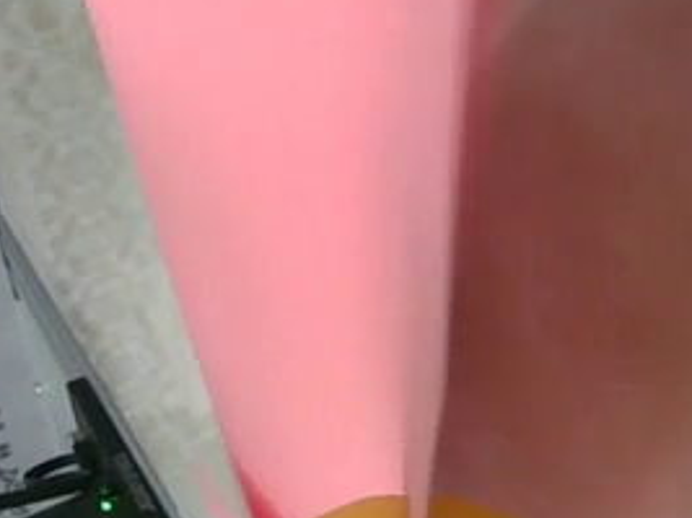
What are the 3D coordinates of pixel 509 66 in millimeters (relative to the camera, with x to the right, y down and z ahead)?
(19, -22, 114)

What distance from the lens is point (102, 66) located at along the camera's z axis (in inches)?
11.41

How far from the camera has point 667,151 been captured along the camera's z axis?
95 millimetres

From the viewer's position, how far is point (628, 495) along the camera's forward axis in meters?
0.12

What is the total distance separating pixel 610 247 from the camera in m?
0.11

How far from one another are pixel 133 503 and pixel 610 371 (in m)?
0.36

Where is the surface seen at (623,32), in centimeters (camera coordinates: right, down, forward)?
(2.7, -2.2, 9.5)

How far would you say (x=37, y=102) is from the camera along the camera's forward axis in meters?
0.40

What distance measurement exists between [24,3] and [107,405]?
0.649ft

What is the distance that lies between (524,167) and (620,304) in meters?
0.02

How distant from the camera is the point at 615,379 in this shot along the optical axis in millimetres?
116

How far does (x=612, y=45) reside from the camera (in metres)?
0.10

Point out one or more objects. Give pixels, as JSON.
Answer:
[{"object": "paper", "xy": [281, 102]}]

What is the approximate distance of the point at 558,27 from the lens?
0.10 meters

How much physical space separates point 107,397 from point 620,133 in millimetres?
410
